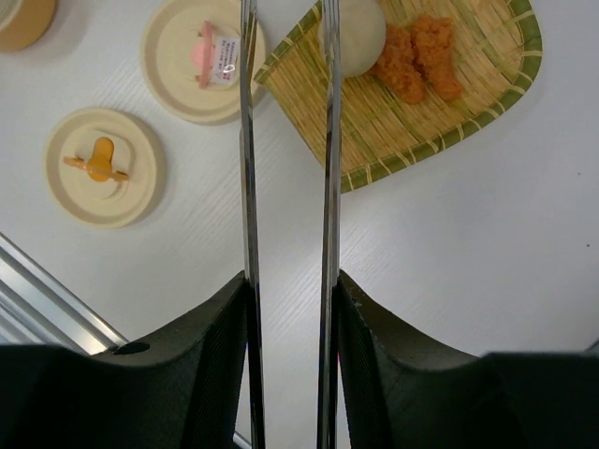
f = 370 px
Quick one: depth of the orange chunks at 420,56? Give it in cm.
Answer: 29.5 centimeters
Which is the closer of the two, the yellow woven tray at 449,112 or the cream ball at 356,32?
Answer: The cream ball
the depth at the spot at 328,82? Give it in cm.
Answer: 31.5 centimeters
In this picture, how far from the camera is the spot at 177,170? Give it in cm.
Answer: 35.7 centimeters
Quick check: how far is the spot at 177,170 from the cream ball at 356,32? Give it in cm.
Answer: 20.4 centimeters
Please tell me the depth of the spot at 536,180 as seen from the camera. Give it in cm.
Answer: 33.5 centimeters
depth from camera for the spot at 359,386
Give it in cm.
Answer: 8.5 centimeters
